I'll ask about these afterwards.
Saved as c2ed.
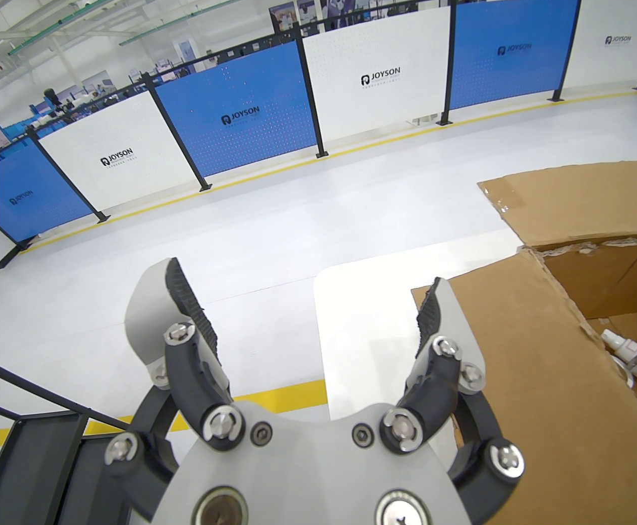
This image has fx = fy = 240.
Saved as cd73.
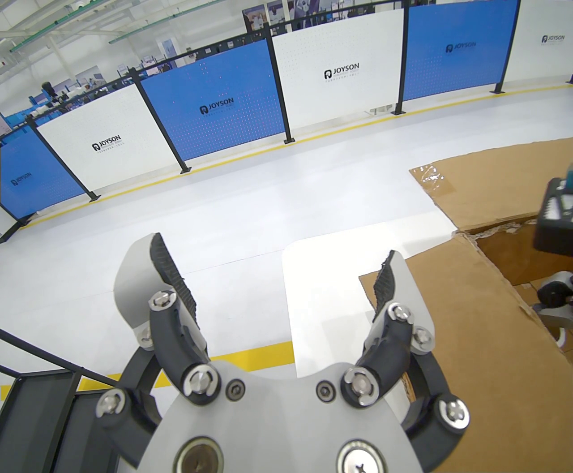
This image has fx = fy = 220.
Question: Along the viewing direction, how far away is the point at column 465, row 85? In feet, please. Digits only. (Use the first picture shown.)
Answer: 8.3

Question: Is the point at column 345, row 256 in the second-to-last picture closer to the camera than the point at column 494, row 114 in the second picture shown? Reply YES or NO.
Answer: YES

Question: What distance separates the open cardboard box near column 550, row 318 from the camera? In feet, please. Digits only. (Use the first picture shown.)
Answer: 0.6

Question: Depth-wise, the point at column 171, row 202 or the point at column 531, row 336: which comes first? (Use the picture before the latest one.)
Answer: point at column 531, row 336

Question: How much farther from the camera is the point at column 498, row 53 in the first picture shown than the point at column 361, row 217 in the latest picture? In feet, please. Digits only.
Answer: 2.5

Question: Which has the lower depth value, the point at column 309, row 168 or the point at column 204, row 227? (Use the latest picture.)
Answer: point at column 204, row 227

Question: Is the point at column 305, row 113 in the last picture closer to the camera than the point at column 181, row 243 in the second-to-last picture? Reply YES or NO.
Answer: NO

